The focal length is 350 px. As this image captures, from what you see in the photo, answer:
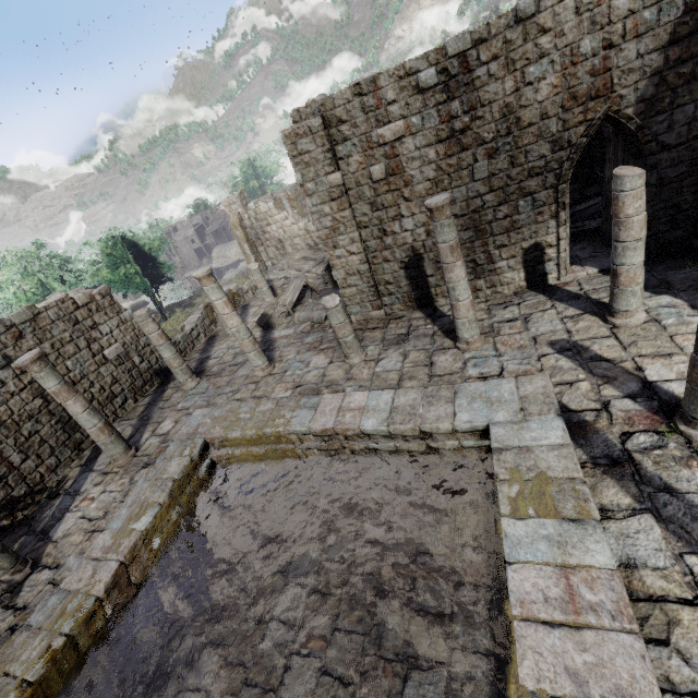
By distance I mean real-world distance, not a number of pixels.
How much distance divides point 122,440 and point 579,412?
12.1 meters

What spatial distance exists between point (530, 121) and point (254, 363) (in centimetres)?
1043

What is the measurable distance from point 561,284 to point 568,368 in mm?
4157

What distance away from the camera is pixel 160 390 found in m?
14.2

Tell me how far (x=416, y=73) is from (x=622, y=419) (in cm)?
915

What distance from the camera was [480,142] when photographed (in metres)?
9.28

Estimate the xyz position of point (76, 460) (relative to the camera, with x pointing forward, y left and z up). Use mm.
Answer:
(11797, 9198, -3779)

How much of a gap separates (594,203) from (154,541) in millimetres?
18038

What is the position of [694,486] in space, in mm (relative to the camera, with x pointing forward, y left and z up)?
(4879, -4826, -1929)

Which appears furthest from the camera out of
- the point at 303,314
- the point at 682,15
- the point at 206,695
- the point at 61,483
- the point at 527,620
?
the point at 303,314

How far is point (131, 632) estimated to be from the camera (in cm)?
646

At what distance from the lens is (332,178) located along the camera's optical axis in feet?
33.6

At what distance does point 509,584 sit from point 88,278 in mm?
34907

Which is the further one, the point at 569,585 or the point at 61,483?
the point at 61,483

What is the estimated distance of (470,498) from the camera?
6.17 m

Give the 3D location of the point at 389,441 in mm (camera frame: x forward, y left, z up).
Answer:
(7875, -923, -2079)

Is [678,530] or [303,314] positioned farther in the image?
[303,314]

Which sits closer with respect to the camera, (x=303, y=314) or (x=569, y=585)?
(x=569, y=585)

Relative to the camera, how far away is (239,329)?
11219mm

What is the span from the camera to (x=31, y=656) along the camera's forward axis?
239 inches

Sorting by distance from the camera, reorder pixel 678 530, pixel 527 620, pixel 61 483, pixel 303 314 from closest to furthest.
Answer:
pixel 527 620 → pixel 678 530 → pixel 61 483 → pixel 303 314

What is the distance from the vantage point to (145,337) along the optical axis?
14.9 meters

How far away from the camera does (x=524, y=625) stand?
158 inches
